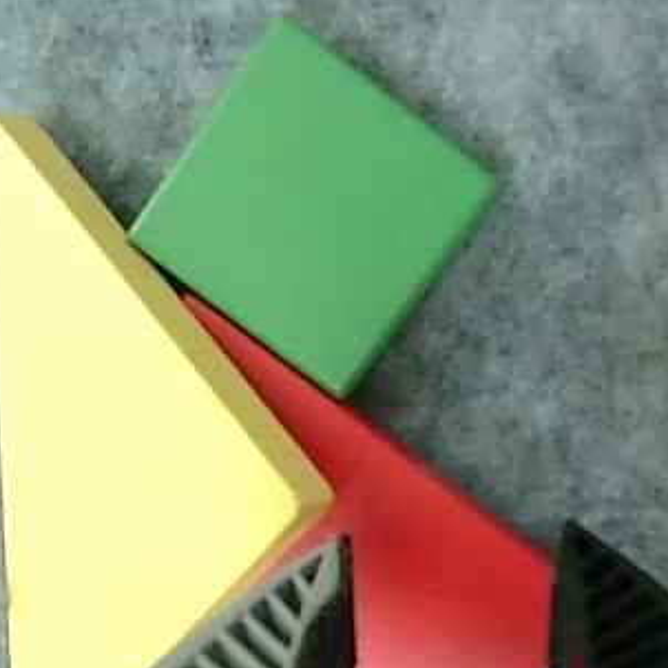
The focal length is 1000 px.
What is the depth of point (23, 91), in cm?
14.0
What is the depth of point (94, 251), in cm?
12.6
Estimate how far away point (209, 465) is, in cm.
12.3
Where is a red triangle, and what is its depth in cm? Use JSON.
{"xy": [419, 644], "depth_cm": 13.3}
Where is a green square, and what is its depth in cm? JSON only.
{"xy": [317, 202], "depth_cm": 12.8}
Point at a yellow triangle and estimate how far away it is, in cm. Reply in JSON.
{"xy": [118, 454], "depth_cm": 12.8}
